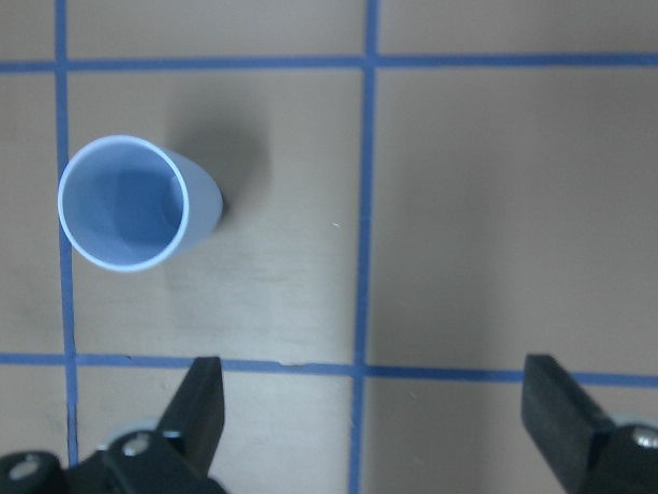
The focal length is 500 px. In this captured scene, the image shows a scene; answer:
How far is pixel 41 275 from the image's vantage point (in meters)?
0.411

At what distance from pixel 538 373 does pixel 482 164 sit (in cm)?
26.0

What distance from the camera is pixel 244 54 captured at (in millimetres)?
375

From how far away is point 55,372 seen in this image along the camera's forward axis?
41.9 cm

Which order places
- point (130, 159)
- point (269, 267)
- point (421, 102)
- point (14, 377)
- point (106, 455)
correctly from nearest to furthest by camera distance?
point (106, 455)
point (130, 159)
point (421, 102)
point (269, 267)
point (14, 377)

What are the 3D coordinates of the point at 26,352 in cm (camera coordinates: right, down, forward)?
(-25.2, 8.7, 42.0)

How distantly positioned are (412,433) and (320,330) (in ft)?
0.357

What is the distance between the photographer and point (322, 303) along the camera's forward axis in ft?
1.281

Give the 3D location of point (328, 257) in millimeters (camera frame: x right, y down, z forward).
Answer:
(0, 8, 386)

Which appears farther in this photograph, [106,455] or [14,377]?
[14,377]

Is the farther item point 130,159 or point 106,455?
point 130,159

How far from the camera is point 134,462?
3.70 inches

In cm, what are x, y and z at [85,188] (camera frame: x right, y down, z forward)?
(-15.4, -3.7, 31.8)

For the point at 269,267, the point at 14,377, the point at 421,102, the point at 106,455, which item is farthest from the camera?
the point at 14,377

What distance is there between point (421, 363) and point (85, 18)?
1.213 ft

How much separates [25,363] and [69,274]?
0.087 meters

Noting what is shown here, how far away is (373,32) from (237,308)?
0.232 m

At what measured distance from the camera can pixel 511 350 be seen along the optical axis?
1.248 feet

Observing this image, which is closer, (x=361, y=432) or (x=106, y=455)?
(x=106, y=455)

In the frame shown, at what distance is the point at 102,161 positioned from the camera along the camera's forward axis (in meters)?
0.321

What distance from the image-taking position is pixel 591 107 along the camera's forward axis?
14.00 inches

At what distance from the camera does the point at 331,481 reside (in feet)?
1.333

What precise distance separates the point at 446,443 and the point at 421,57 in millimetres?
295
